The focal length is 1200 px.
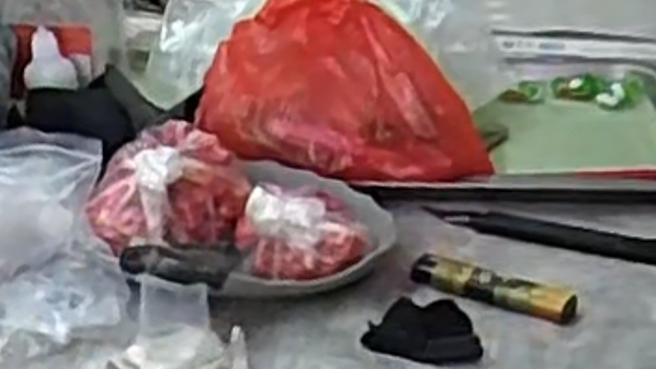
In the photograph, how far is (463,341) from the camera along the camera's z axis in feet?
1.79

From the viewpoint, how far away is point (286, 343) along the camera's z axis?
55.4cm

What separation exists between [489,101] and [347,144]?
0.529 feet

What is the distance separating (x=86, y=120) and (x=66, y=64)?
6.1 centimetres

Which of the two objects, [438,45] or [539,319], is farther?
[438,45]

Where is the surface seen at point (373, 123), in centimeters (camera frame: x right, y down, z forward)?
(2.5, -3.3, 66.2)

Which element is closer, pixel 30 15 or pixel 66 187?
pixel 66 187

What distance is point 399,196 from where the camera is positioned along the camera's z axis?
0.67m

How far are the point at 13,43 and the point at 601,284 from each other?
37.1 cm

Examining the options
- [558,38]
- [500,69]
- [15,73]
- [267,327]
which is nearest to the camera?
[267,327]

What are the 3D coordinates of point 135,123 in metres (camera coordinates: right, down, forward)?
(-0.114, -0.036, 0.703)

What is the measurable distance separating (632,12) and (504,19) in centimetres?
10.8

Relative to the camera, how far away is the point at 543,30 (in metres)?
0.97

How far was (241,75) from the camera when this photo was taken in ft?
2.22

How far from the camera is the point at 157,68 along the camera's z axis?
751mm

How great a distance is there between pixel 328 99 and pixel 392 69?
40 mm

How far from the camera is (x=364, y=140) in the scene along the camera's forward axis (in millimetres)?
663

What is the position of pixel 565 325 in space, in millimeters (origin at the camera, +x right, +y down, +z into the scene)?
(110, 65, 573)

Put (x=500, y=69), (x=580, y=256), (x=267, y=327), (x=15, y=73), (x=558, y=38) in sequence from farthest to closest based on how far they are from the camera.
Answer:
(x=558, y=38), (x=500, y=69), (x=15, y=73), (x=580, y=256), (x=267, y=327)

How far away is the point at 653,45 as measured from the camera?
3.129 feet

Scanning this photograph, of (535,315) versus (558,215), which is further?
(558,215)

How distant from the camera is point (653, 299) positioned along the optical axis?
590 millimetres

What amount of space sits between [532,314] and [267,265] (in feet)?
0.42
